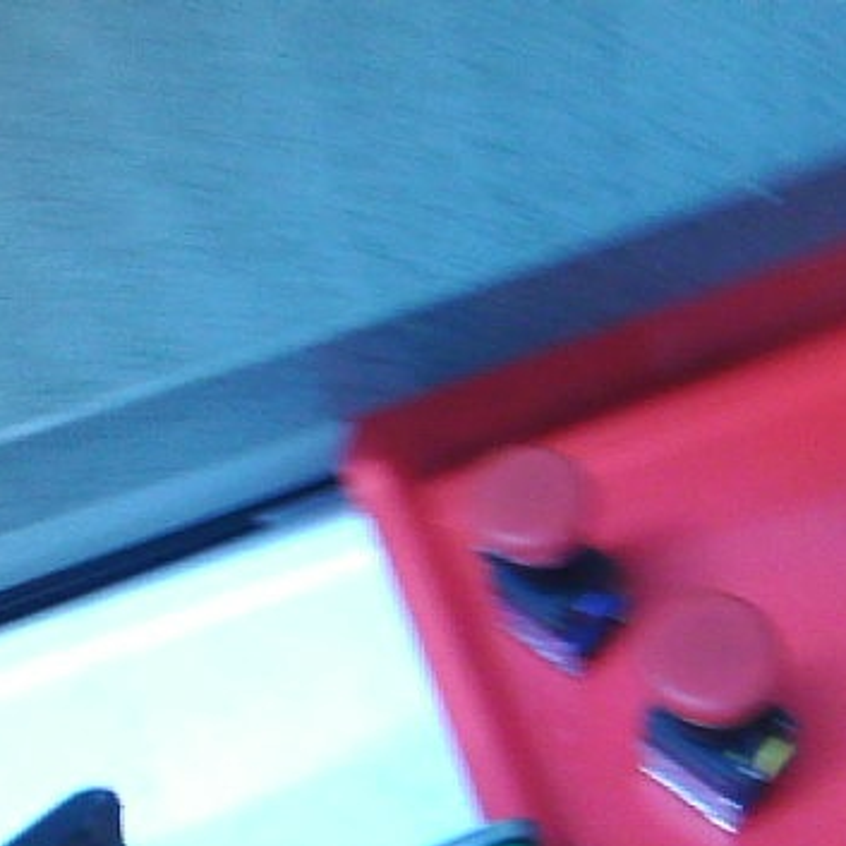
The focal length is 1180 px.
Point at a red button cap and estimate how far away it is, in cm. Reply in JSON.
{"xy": [533, 490], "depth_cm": 34.4}
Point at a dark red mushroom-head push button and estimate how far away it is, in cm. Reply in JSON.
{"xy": [717, 736], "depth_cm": 32.7}
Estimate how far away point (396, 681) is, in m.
0.40
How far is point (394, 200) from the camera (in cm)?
39.6
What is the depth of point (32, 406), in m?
0.36
